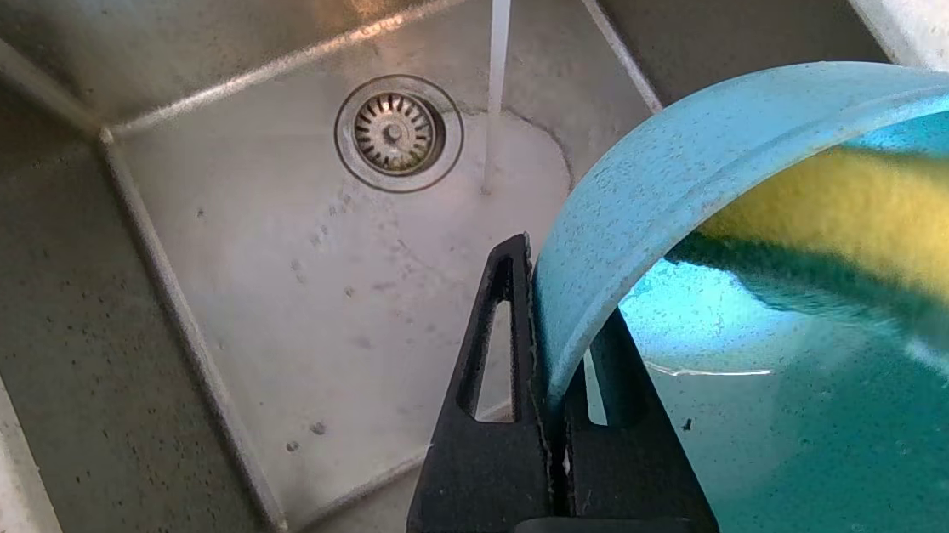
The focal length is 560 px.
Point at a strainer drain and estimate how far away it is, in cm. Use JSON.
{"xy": [397, 121], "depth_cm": 51.5}
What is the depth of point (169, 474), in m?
0.340
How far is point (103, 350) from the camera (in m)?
0.339
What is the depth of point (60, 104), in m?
0.436
